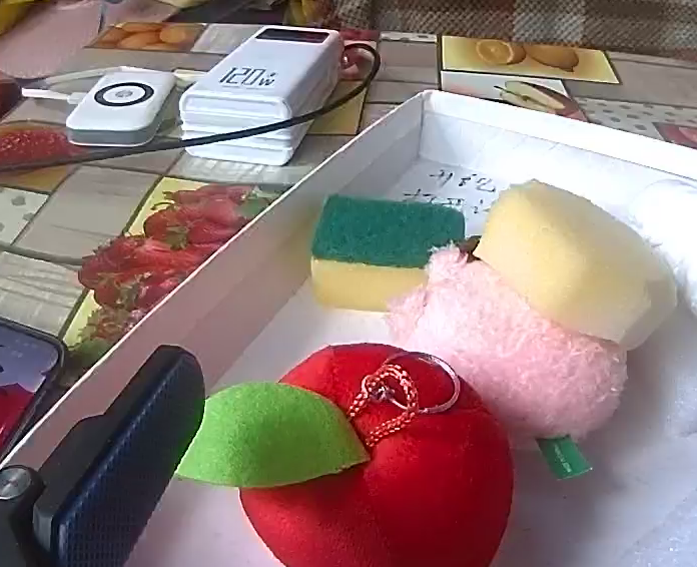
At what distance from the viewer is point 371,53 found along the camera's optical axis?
0.493 meters

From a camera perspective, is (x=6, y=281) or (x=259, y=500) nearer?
(x=259, y=500)

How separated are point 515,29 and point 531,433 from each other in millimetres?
585

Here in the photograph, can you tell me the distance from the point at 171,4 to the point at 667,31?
1.963 ft

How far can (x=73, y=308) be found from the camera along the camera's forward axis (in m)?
0.242

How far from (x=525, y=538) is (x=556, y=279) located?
0.248 ft

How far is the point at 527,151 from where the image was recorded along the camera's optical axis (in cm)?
30.3

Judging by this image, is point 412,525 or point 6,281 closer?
point 412,525

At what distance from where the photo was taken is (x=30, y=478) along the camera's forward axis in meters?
0.077

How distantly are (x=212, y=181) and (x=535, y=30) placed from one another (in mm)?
472

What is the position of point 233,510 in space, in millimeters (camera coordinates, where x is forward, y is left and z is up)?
(170, 35, -66)

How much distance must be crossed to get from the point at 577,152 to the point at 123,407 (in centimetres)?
26.1

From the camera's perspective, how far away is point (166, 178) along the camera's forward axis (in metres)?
0.325

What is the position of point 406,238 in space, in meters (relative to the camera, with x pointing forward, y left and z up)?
(0.228, -0.021, 0.017)

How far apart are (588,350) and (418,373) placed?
5.6 centimetres

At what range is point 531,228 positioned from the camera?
174mm

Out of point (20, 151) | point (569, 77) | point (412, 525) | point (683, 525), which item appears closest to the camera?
point (412, 525)

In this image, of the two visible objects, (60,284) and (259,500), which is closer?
(259,500)

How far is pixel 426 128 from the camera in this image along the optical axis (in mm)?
325

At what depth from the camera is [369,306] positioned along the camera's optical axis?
23.3cm

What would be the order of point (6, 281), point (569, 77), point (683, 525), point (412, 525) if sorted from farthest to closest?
point (569, 77)
point (6, 281)
point (683, 525)
point (412, 525)

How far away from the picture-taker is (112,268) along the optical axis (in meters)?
0.264

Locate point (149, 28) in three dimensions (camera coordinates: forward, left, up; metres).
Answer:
(0.535, 0.199, 0.233)
